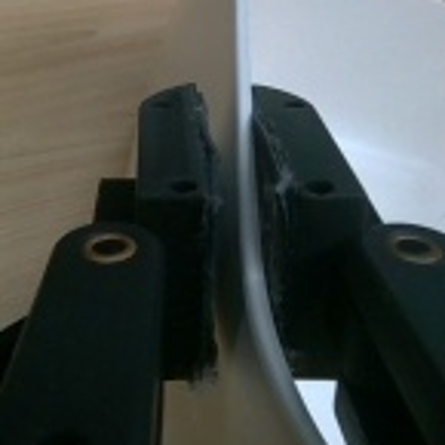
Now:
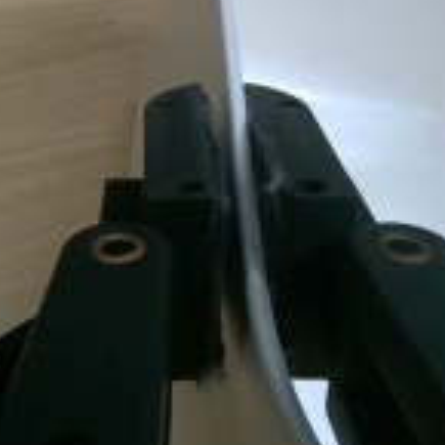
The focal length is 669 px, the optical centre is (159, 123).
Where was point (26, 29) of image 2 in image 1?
[8, 35]
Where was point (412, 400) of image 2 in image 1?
on the gripper
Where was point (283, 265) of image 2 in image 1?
on the gripper
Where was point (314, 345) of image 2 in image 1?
on the gripper
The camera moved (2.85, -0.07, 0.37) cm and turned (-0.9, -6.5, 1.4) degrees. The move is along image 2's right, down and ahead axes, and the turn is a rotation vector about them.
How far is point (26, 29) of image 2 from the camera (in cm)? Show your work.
Match in image 1: (8, 35)
Lens distortion: small
Corrected for the turn = (8, 35) rotated by (0.9, 6.5, -1.4) degrees = (84, 29)
Disparity in x = 84 - 26 = 58 px
Pixels from centre = 84 - 159 = -75 px
Depth = (focal length * move right - pixels from centre * move ahead) / disparity = (669 * 2.85 - (-75) * 0.37) / 58 = (1906.65 - (-27.75)) / 58 = 1934.4 / 58 = 33.4 cm
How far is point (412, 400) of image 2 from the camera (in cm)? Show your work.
Match in image 1: it moves with the camera, so can't triangulate
Depth ~ 5.7 cm
